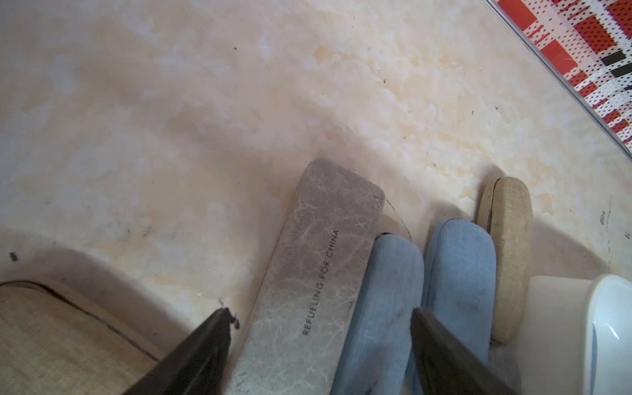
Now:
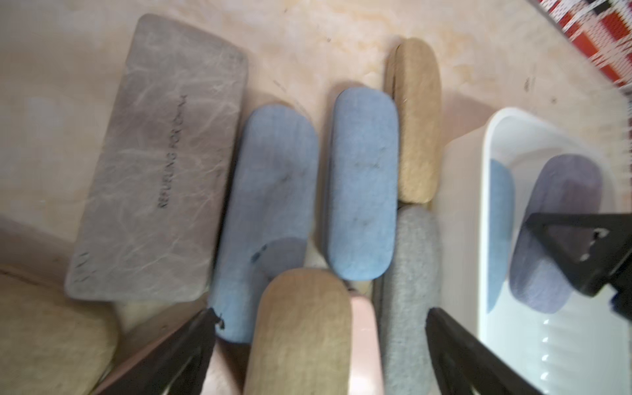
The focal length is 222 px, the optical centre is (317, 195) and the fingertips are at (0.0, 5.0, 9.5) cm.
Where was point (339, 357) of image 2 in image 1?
out of view
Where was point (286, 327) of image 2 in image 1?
out of view
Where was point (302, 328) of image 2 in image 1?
out of view
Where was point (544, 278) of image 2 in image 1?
out of view
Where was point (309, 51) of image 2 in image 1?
[418, 174]
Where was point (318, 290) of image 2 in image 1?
out of view
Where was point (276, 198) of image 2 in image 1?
[391, 333]
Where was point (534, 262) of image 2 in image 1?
out of view
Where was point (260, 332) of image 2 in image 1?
out of view
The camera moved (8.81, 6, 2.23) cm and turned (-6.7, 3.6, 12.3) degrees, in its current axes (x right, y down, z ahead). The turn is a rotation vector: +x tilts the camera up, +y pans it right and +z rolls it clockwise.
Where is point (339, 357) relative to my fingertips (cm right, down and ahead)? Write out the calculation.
In image 1: out of view, so can't triangulate
Estimated depth ≈ 12.5 cm
Right of the camera ≈ 1.2 cm
Down from the camera ≈ 8.6 cm
Offset = (right, down, depth) - fingertips = (1.2, 8.6, 12.5) - (0.0, 5.0, 9.5) = (1.2, 3.6, 3.0) cm
Would the fingertips close on that exact spot? no
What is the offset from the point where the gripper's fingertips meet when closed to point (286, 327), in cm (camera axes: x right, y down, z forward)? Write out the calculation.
In image 1: out of view, so can't triangulate
Estimated depth ≈ 12.0 cm
Right of the camera ≈ -1.7 cm
Down from the camera ≈ 6.7 cm
Offset = (right, down, depth) - fingertips = (-1.7, 6.7, 12.0) - (0.0, 5.0, 9.5) = (-1.7, 1.7, 2.5) cm
Would the fingertips close on that exact spot? no
